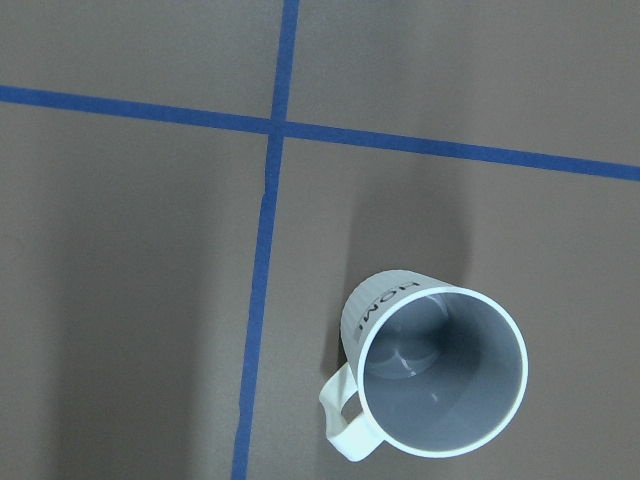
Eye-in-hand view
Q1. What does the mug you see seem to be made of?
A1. It seems to be made of glazed ceramic.

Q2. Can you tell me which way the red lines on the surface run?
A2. The lines are blue, not red, and they cross each other at roughly a right angle.

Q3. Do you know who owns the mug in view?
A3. I can't tell from the photo.

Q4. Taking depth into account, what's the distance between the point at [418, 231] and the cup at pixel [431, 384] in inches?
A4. ~3.8 in.

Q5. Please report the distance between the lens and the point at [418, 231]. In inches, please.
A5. ~12.1 in.

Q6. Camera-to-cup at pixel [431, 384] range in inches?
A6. ~11.3 in.

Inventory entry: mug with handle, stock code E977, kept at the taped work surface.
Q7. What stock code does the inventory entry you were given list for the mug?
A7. E977

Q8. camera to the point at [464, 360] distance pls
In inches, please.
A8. ~11.0 in.

